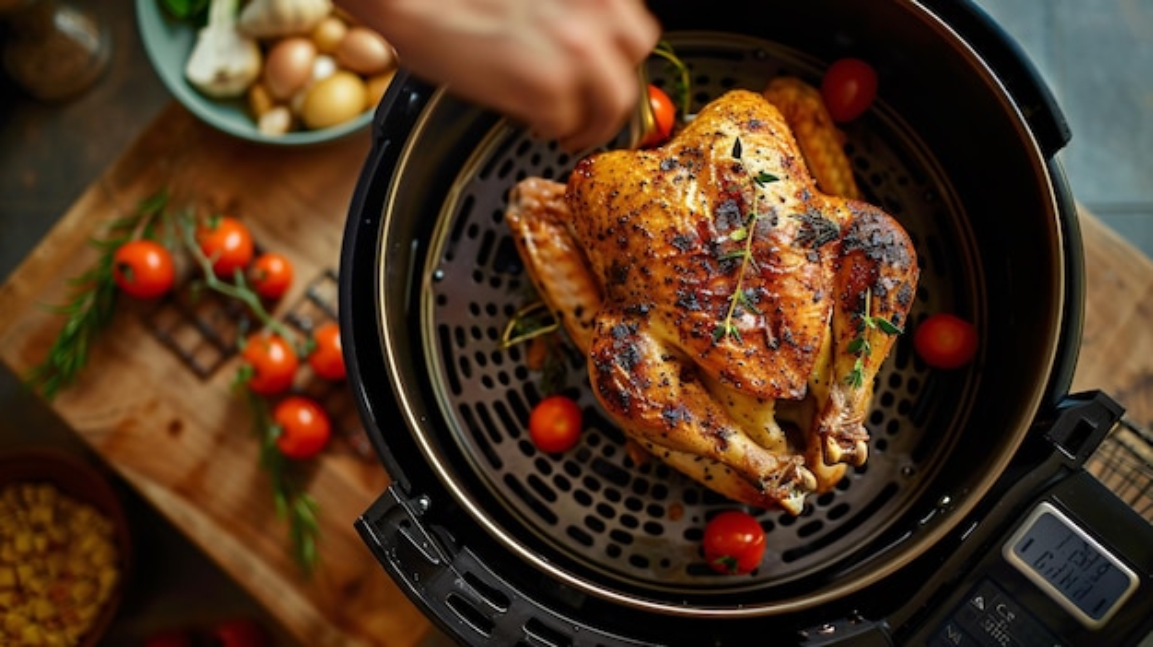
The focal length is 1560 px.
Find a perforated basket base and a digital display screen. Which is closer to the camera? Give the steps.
Perforated basket base: at (652, 493), depth ≈ 66.0 cm
Digital display screen: at (1071, 564), depth ≈ 58.1 cm
Compare the depths: 58.1 < 66.0
Closer: digital display screen
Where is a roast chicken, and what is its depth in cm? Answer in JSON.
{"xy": [724, 301], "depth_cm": 59.4}
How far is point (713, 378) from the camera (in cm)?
60.6
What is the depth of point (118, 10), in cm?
94.6
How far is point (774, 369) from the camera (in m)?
0.594
